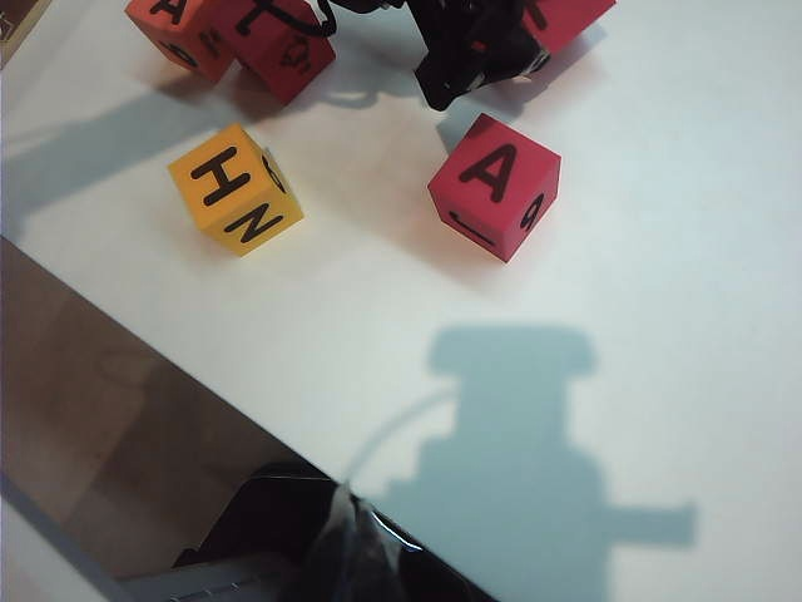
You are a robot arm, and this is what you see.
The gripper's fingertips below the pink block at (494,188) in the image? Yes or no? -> Yes.
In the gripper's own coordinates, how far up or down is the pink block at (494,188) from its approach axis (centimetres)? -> Down by 2.4 cm.
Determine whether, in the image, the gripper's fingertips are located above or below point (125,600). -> Above.
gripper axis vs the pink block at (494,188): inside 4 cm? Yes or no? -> No.
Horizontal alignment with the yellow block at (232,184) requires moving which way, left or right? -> Left.
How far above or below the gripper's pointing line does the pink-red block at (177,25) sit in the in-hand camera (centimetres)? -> Up by 3.9 cm.
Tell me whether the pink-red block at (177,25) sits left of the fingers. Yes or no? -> Yes.
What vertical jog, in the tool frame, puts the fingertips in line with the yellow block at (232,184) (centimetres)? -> Down by 3.4 cm.
